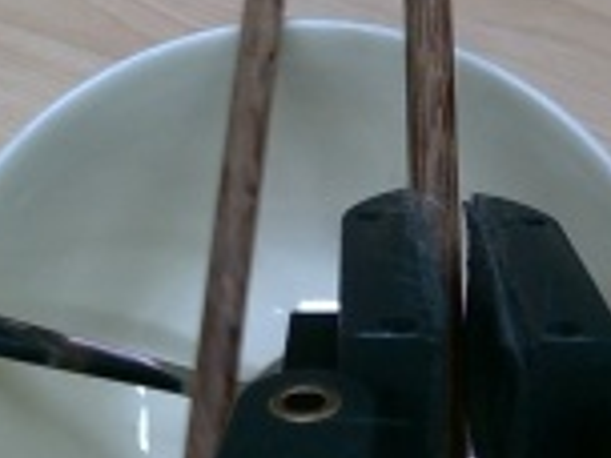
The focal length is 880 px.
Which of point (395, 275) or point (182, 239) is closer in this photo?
point (395, 275)

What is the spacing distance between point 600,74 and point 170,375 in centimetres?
14.6

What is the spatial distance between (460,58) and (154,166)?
0.061m

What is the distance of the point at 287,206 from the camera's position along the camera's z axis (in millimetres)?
200

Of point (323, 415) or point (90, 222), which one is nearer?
point (323, 415)

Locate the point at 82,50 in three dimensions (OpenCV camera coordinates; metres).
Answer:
(-0.061, -0.049, 0.247)

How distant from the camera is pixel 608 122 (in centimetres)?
23.0

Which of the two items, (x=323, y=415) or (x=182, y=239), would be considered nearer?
(x=323, y=415)

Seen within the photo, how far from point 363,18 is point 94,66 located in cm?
7.6

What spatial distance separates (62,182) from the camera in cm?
15.9

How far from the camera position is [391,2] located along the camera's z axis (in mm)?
250

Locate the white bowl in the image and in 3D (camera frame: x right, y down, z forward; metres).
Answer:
[42, 222], at (-0.046, -0.001, 0.158)

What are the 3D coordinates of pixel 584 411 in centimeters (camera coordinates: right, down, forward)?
(2.5, 1.6, 7.6)

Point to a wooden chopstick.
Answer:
[428, 18]

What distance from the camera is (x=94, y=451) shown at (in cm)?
17.0

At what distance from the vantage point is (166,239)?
18.0cm

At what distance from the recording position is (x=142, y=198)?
0.566ft

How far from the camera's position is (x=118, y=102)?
0.159 meters

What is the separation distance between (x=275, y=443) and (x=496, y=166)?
10.6 centimetres
